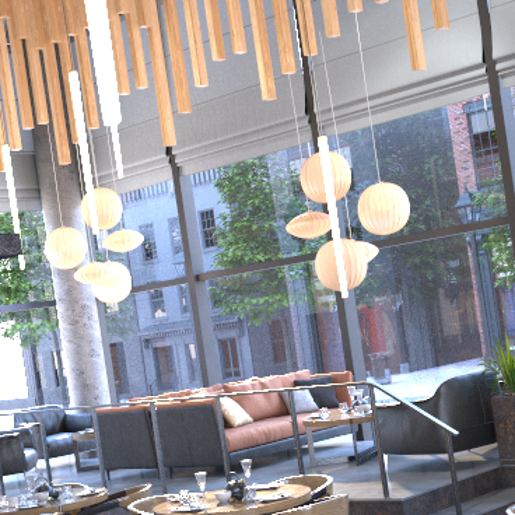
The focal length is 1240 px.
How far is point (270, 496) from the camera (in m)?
8.244
